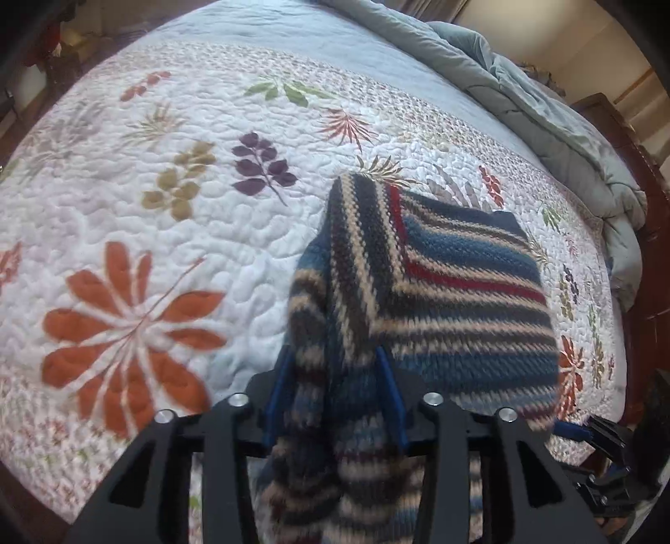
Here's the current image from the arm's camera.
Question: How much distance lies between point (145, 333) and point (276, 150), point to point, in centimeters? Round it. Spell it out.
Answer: Twenty-two centimetres

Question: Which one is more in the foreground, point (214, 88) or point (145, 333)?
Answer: Point (145, 333)

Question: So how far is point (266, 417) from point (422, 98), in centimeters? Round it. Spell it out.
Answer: Sixty-five centimetres

